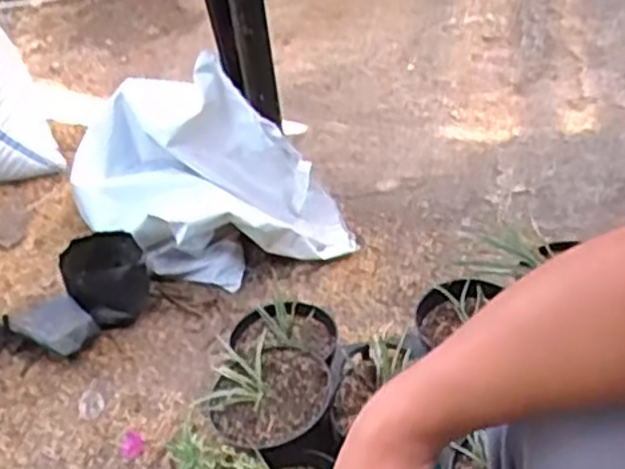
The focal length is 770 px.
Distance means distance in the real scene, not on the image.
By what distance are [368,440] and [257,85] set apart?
0.803 m

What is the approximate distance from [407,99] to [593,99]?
1.115 feet

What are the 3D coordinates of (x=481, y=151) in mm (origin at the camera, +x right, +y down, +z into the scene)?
(292, -144, 1338)

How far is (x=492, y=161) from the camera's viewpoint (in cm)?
129.5

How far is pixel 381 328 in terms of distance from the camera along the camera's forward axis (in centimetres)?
103.1

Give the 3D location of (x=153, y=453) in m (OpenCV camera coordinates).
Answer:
(-0.185, 0.255, 0.898)

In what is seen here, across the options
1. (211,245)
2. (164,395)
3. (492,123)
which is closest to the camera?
(164,395)

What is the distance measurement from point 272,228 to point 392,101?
0.525 metres

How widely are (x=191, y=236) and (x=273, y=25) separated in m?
0.907

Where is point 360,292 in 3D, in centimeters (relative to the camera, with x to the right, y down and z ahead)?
(6.7, 8.1, 108.3)

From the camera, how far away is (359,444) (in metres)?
0.404

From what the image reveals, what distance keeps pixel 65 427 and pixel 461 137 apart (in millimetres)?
815

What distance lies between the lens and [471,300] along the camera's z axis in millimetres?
885

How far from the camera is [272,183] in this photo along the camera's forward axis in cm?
112.4

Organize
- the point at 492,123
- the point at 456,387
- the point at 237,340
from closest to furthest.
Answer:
1. the point at 456,387
2. the point at 237,340
3. the point at 492,123

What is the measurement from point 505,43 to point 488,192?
54.1cm

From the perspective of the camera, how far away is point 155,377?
100.0cm

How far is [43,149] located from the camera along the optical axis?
140.3 cm

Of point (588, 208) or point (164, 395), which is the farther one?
point (588, 208)

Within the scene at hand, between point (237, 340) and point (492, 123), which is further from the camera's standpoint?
point (492, 123)

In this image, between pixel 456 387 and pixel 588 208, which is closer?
pixel 456 387

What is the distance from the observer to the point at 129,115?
1.179 metres

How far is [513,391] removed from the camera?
1.192 feet
